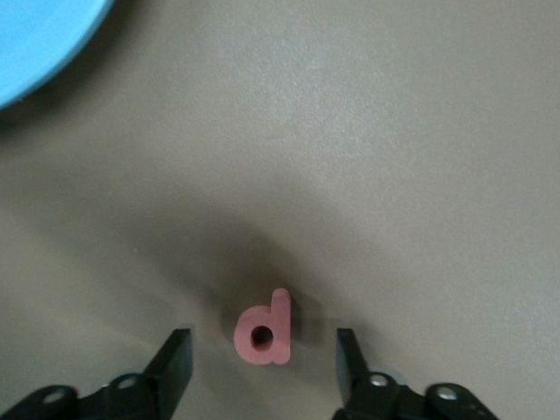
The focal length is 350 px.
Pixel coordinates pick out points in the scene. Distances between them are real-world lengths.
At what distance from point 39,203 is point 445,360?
198mm

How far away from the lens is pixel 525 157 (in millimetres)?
154

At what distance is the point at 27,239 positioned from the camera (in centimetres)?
15.6

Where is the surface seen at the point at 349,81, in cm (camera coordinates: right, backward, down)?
(3.0, -14.9, -5.5)

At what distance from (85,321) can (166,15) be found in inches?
5.45

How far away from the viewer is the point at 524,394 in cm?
16.7

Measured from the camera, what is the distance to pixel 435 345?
6.42 inches

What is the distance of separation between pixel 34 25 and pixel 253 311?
145 mm

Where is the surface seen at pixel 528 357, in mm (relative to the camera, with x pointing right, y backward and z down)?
(119, -164, 71)

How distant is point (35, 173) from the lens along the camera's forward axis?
152mm

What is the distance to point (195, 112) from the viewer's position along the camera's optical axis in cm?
15.0

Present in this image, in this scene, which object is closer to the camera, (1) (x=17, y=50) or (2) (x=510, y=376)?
(1) (x=17, y=50)

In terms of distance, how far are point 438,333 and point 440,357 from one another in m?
0.01

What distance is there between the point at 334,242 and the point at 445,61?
0.09 meters

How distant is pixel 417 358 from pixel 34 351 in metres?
0.18

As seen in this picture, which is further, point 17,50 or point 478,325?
point 478,325

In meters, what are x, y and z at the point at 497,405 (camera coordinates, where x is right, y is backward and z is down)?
(0.105, -0.167, 0.095)

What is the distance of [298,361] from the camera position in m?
0.16

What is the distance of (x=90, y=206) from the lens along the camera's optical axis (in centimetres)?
15.4

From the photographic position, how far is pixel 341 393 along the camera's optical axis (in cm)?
13.8
